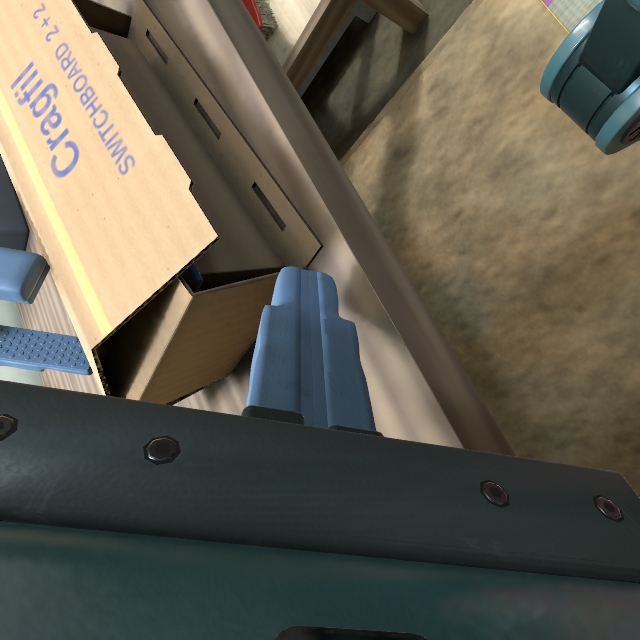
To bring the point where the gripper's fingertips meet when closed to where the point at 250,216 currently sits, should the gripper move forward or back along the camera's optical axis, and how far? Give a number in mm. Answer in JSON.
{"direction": "forward", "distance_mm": 50}

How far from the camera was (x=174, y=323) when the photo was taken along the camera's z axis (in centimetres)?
15.0

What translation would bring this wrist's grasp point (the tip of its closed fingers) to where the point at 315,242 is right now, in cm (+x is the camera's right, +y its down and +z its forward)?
(0.4, -2.3, 2.6)

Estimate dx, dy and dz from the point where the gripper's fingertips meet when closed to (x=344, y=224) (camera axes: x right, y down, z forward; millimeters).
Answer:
(17, -31, 23)

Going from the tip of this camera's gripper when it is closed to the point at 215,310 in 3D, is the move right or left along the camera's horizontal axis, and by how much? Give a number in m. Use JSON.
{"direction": "left", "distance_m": 0.033}

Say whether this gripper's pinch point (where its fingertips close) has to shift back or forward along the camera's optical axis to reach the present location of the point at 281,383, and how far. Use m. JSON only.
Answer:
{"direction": "back", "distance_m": 0.060}

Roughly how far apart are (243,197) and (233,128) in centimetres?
3.3

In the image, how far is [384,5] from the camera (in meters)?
0.860

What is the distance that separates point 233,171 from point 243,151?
0.012 m

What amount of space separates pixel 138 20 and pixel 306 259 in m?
0.191

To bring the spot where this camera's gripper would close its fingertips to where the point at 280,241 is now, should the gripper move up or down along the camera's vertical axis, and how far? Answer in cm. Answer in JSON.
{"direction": "up", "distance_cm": 2.7}

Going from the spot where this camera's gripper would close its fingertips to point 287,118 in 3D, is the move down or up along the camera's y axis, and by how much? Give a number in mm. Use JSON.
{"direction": "up", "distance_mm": 83}

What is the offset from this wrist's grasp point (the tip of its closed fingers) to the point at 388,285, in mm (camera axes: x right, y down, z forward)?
(35, -5, 20)

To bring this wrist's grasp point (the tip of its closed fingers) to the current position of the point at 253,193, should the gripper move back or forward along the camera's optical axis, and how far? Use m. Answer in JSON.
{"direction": "forward", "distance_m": 0.048}

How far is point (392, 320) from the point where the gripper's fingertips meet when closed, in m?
0.037

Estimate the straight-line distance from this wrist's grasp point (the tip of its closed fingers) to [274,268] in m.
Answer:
0.041

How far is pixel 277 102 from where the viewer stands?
194 millimetres

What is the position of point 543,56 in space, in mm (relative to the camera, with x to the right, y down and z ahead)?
(433, -511, 806)

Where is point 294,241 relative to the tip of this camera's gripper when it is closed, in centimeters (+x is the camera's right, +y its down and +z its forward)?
(-0.5, -2.5, 3.4)

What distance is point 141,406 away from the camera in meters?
0.062
